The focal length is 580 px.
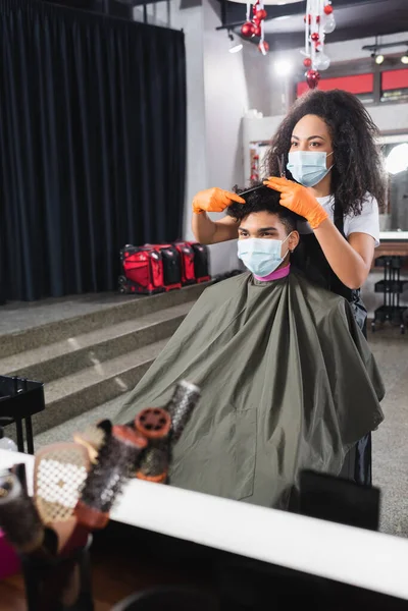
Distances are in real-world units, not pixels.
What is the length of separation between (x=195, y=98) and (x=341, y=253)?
4741 millimetres

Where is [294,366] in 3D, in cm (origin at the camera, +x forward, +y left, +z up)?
(134, -21, -14)

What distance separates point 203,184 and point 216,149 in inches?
15.5

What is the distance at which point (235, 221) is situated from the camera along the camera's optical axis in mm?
1720

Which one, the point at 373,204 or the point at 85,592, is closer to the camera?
the point at 85,592

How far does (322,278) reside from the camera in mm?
1590

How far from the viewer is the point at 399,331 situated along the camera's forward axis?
5.26 meters

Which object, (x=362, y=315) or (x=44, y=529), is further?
(x=362, y=315)

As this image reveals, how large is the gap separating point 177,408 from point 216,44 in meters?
5.85

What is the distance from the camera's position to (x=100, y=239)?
5.25 meters

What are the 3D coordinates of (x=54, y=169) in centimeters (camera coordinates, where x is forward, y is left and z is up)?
(471, 122, 111)

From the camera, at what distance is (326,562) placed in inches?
29.7

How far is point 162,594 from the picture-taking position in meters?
0.74

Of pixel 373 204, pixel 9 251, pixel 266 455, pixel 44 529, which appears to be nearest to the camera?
pixel 44 529

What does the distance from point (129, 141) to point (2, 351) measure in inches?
104

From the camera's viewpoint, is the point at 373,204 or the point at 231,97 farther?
the point at 231,97

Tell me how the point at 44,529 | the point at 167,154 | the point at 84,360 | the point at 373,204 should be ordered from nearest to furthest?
1. the point at 44,529
2. the point at 373,204
3. the point at 84,360
4. the point at 167,154

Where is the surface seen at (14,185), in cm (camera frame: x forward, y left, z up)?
(450, 148, 94)

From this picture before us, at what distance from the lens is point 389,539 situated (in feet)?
2.56

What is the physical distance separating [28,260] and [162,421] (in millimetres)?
4193

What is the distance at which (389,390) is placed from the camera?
3.74 metres

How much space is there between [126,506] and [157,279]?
13.9 feet

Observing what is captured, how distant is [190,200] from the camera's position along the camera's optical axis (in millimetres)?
5977
